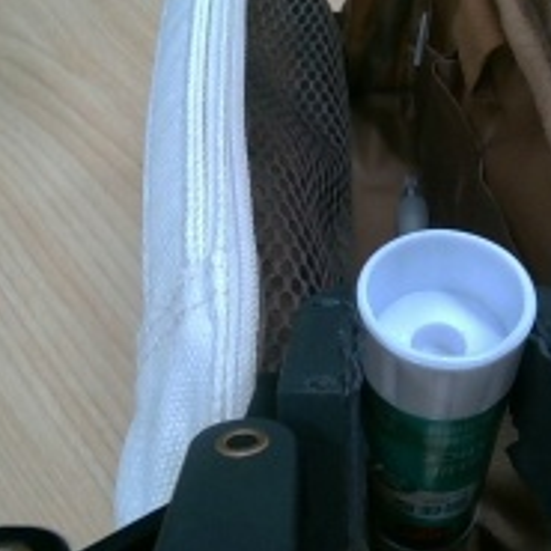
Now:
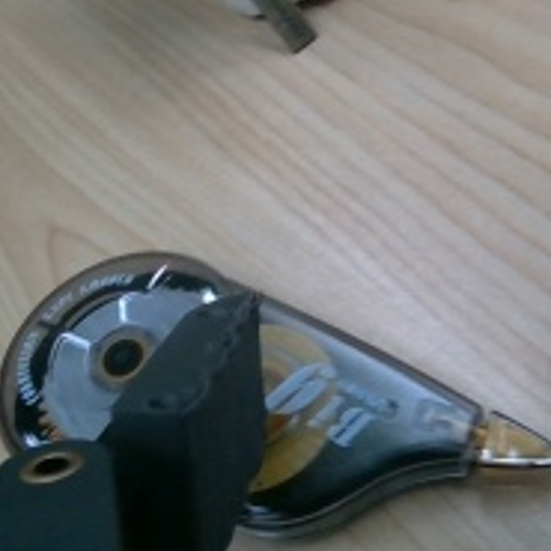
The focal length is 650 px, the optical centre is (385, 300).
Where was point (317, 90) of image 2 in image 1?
out of view
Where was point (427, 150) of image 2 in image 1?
out of view
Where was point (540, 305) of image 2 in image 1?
out of view
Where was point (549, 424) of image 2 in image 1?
out of view
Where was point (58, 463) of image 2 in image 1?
on the gripper
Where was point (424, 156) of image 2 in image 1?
out of view
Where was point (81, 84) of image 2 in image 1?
out of view
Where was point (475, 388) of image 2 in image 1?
out of view
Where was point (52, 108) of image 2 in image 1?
out of view
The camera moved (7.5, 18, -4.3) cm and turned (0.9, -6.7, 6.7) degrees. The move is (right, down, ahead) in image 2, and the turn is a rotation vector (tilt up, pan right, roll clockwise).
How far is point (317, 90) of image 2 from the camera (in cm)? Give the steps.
In image 1: out of view, so can't triangulate
Depth by eye ≈ 17.7 cm
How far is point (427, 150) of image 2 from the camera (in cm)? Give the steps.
In image 1: out of view, so can't triangulate
Depth by eye ≈ 15.7 cm
